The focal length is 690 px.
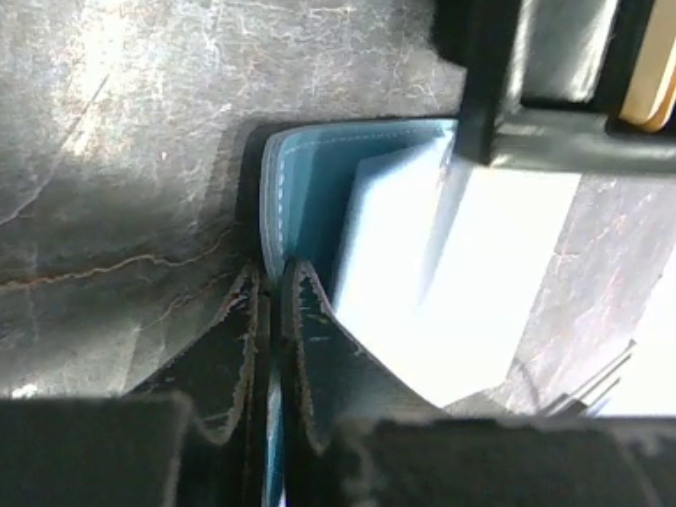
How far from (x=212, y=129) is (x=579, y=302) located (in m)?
0.379

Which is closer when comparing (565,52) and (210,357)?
(210,357)

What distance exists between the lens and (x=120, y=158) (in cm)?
10.9

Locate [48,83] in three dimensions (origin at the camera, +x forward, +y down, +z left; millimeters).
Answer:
(92, -24, 41)

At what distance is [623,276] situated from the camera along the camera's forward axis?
53.9 cm

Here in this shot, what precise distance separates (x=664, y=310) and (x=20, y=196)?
0.752 m

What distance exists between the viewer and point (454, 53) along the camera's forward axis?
17.4cm

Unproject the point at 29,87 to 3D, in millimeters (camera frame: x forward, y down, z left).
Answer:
(90, -23, 42)

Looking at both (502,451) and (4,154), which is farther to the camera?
(4,154)

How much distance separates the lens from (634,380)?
30.37 inches

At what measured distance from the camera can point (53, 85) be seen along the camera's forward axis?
9.3 centimetres

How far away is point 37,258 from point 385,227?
0.277 feet

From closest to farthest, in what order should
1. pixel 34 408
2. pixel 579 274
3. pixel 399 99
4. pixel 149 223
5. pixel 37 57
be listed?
pixel 34 408
pixel 37 57
pixel 149 223
pixel 399 99
pixel 579 274

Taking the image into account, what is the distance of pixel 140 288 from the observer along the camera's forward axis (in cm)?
12.6

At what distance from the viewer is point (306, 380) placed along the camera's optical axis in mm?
86

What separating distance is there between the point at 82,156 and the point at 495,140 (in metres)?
0.080

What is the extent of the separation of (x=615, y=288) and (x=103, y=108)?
0.497m

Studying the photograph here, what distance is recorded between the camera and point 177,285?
0.134 meters

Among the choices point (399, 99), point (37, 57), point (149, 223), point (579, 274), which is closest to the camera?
point (37, 57)

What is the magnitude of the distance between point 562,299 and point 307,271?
0.300 m

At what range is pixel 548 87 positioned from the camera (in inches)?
5.36

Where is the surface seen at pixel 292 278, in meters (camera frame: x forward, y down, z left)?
(0.135, 0.005, 0.009)

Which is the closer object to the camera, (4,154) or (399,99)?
(4,154)
